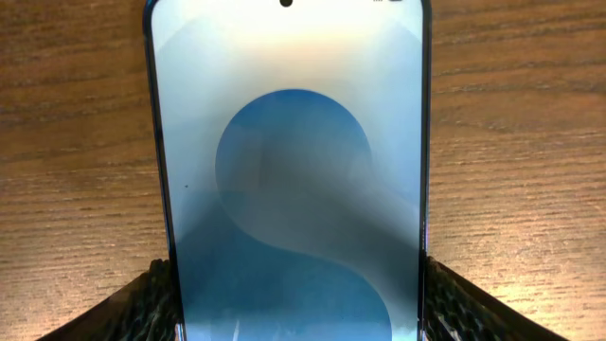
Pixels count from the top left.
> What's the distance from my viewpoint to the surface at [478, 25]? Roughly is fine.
0.09m.
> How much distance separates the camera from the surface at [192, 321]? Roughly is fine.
Estimated at 0.09m.
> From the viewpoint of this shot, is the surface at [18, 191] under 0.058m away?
No
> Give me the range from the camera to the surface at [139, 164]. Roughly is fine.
The depth is 0.09m.
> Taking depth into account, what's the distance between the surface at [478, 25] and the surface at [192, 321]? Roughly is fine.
It comes to 0.12m.
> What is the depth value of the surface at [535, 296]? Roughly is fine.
Maybe 0.10m.
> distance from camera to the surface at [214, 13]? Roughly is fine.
Depth: 0.08m.
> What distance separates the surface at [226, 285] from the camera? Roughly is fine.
0.09m from the camera.
